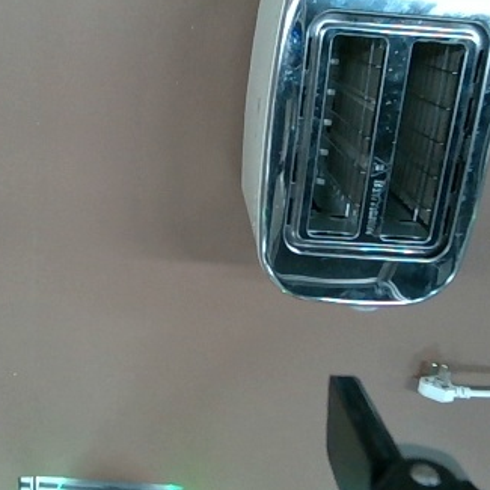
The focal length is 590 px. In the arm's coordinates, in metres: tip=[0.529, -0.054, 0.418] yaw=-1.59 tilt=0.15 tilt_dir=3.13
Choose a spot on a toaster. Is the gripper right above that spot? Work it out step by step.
Toaster: pixel (377, 122)
Going straight down, the gripper lands at: (183, 124)
Offset right in the picture ~ 0.131 m
Offset up in the picture ~ 0.032 m
Picture right, in the arm's axes = (cos(yaw), sin(yaw)) = (cos(-1.59), sin(-1.59)) = (-0.019, -1.000)
Picture up, in the arm's axes = (-sin(yaw), cos(yaw)) = (1.000, -0.019)
Move = offset right * picture right + offset up * picture up = 0.131 * (-0.019, -1.000) + 0.032 * (1.000, -0.019) = (0.030, -0.132) m
Goal = tip + move = (0.529, -0.054) + (0.030, -0.132) = (0.559, -0.186) m
Length of the move = sqrt(0.030**2 + (-0.132)**2) = 0.135 m
Lined up (within 0.02 m)? 0.135 >= 0.02, so no
